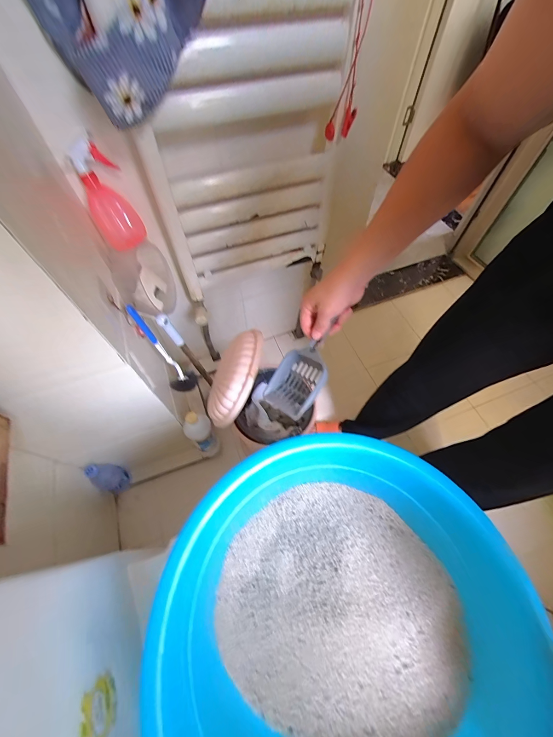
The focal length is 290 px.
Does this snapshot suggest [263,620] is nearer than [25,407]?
Yes

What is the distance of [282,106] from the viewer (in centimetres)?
58.1

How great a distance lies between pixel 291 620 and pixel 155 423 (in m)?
0.566

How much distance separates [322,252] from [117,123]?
58.0 cm

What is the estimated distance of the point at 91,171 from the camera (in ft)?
1.826

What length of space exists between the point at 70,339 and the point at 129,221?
29.7 cm

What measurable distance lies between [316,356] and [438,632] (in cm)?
42.1

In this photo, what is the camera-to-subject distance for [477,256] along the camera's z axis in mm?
1428

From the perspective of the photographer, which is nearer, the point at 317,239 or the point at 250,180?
the point at 250,180

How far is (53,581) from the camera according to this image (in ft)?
1.534

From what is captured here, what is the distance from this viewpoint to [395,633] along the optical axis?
0.392 metres

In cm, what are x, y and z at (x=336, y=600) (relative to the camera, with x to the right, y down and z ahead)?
(8.6, 33.2, 41.3)

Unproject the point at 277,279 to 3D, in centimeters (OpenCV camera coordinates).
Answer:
(0.2, -29.4, 95.5)

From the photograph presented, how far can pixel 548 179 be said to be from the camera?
1.184 meters

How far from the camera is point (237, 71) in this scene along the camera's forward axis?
0.499 m

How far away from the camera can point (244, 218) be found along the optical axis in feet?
2.349

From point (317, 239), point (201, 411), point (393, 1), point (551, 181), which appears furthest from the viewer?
point (551, 181)

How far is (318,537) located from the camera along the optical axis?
475 millimetres

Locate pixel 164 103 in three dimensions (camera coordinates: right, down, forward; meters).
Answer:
(-0.180, -0.427, 0.464)

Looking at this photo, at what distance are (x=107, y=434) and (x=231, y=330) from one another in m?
0.545

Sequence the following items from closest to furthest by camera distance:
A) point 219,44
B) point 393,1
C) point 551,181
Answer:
1. point 219,44
2. point 393,1
3. point 551,181

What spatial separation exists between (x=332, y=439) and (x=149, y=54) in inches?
24.34

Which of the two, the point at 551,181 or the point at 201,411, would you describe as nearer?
the point at 201,411
